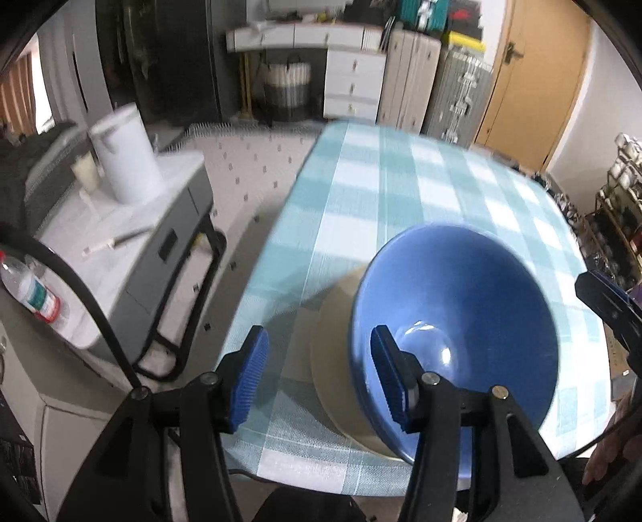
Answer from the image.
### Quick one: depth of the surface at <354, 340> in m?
0.112

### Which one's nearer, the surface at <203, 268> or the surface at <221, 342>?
surface at <221, 342>

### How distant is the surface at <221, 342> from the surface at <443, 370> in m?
0.629

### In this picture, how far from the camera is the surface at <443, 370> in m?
0.185

